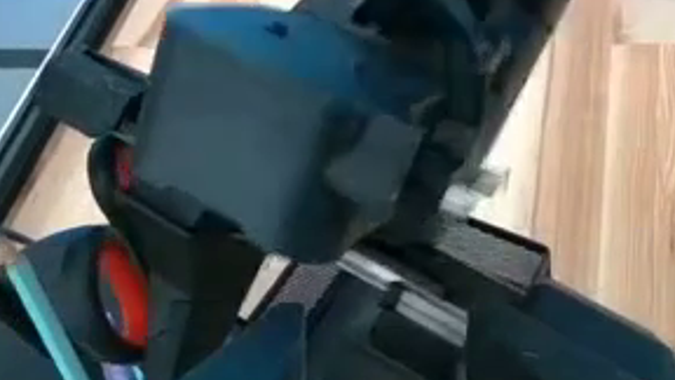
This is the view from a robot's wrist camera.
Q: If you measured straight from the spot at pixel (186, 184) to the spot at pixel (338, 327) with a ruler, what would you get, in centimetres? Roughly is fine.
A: Roughly 6 centimetres.
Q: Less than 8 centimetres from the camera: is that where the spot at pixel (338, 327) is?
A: Nope.
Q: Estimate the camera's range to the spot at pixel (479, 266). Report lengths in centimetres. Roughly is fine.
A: Roughly 18 centimetres.
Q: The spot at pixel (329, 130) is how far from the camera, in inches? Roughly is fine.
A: Roughly 5 inches.
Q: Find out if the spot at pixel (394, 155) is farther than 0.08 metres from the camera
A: Yep.
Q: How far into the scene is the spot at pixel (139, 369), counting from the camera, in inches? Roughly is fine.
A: Roughly 9 inches.
